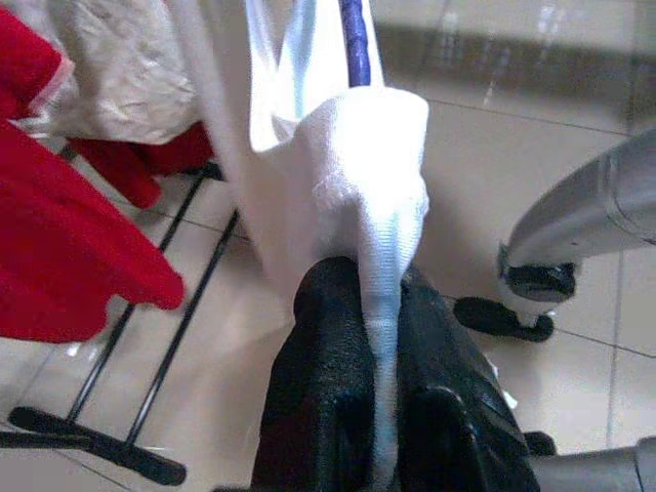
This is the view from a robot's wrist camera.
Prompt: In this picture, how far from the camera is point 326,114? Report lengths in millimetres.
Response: I'd estimate 80 millimetres.

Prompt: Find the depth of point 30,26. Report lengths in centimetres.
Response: Point 30,26 sits about 42.8 centimetres away.

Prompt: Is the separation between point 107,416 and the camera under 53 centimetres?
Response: no

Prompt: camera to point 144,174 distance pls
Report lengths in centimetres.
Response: Depth: 80.9 centimetres.

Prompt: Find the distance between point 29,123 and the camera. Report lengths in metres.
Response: It's about 0.414 metres away.

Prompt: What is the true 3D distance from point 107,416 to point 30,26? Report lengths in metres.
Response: Best guess: 0.691 metres.

